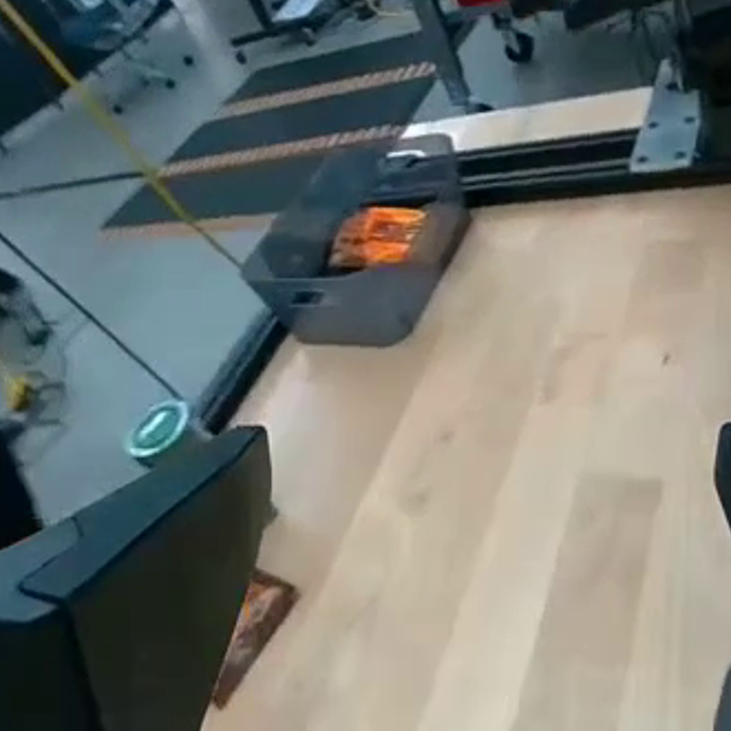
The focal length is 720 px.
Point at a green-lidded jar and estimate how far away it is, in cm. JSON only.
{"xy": [164, 433], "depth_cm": 43.3}
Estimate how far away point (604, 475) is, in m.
0.425
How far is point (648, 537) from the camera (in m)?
0.386
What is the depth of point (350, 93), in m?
3.436
